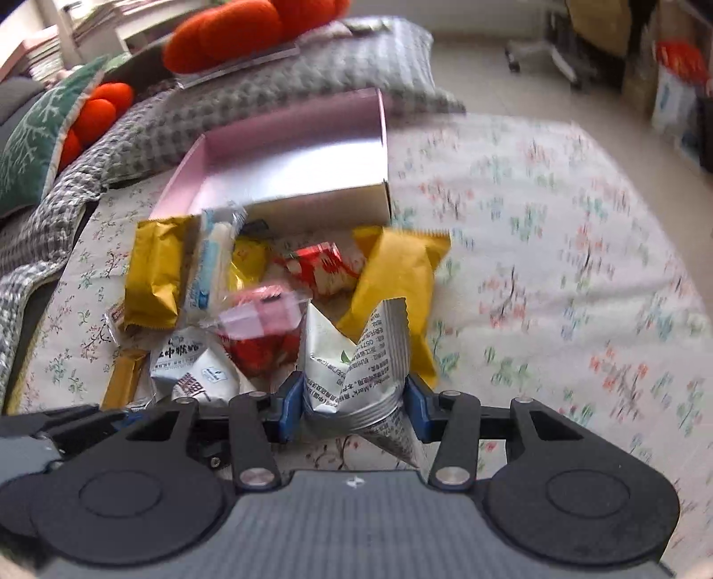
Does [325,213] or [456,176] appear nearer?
[325,213]

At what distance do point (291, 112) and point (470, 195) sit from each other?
252 millimetres

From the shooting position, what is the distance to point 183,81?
0.456 metres

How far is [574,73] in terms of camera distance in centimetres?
100.9

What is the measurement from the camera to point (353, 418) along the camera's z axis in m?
0.107

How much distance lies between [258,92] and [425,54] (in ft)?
1.340

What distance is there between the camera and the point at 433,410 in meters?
0.095

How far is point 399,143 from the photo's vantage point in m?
0.351

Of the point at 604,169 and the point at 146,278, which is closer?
the point at 146,278

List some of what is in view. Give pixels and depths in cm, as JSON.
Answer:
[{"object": "silver packet", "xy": [356, 369], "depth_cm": 11.2}, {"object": "floral cloth", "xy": [556, 289], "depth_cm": 21.9}]

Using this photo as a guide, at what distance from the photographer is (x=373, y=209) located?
0.867 feet

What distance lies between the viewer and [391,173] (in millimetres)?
320

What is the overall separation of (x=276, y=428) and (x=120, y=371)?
0.798ft

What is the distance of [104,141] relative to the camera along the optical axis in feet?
1.582

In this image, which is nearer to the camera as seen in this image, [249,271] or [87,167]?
[249,271]

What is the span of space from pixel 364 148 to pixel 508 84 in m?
1.288

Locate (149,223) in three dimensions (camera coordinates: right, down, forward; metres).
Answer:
(-0.189, -0.073, 0.258)

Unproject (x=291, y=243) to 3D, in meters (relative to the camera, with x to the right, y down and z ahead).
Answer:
(-0.055, -0.052, 0.286)
